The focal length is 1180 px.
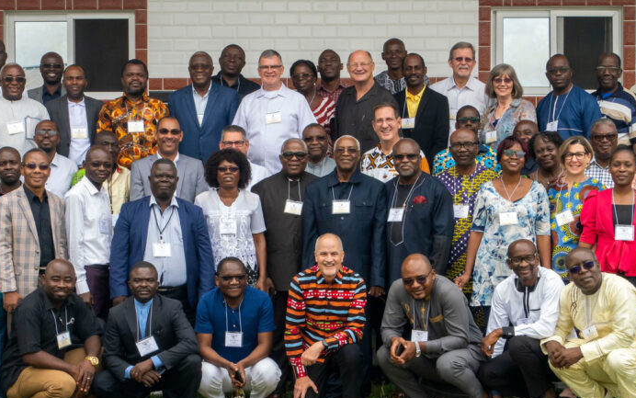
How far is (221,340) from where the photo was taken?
826 cm

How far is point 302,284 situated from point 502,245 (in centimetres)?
148

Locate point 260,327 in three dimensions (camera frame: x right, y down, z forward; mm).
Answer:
(-401, 899, 8257)

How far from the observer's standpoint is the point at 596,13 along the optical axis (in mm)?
11783

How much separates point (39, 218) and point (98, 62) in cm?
369

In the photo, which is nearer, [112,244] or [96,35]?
[112,244]

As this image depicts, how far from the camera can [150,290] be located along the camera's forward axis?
8.02m

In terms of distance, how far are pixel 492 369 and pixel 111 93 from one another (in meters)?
5.33

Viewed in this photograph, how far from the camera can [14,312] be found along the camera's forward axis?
7.99 metres

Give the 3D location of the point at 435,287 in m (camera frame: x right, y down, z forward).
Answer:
(0.80, 0.60, 8.12)

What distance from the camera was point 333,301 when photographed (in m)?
8.17

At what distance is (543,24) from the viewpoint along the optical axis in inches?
466

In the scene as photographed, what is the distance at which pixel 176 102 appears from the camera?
9.88 metres

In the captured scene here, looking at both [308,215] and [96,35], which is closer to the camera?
[308,215]

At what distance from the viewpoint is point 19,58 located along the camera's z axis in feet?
38.5

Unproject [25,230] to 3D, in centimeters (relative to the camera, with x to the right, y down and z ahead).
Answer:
(-204, 22, 819)

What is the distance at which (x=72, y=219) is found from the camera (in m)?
8.48

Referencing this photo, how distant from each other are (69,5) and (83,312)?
4502mm

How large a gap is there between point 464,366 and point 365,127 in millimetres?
2501

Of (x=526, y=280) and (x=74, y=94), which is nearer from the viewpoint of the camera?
(x=526, y=280)

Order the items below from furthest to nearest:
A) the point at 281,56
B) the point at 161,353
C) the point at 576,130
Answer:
the point at 281,56 > the point at 576,130 > the point at 161,353

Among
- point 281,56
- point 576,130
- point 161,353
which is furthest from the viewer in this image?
point 281,56

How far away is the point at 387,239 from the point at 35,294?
2.56m
